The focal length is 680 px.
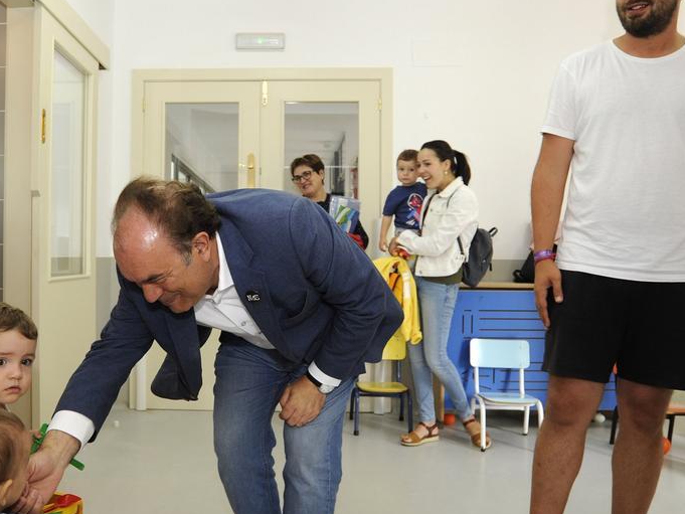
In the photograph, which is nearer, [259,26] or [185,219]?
[185,219]

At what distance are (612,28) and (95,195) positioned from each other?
3.17 meters

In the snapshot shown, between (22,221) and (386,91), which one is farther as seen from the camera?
(386,91)

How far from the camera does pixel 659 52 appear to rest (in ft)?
5.51

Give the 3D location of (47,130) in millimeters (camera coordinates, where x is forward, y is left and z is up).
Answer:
(2933, 1312, 564)

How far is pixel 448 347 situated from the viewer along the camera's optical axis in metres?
3.78

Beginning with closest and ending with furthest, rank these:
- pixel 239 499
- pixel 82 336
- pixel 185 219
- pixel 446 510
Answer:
pixel 185 219, pixel 239 499, pixel 446 510, pixel 82 336

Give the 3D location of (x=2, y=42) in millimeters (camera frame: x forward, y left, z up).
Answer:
(3265, 1696, 1069)

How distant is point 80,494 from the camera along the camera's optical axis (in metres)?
2.40

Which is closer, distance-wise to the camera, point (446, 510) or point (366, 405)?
point (446, 510)

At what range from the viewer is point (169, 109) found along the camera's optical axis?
401 centimetres

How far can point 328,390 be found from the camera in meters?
1.54

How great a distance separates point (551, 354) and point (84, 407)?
1089 mm

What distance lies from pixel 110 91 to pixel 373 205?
1.70 metres

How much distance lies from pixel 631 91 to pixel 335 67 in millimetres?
2627

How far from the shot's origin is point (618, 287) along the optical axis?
5.38ft

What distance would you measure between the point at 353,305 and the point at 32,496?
2.34 feet

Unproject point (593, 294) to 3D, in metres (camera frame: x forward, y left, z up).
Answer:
(1.66, -0.58, -0.09)

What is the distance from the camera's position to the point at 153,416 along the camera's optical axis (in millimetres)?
3760

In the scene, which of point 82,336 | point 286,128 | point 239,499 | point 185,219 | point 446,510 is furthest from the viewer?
point 286,128

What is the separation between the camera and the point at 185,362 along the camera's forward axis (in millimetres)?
1447

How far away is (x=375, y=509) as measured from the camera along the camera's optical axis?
7.92ft

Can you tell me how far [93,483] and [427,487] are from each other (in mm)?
1287
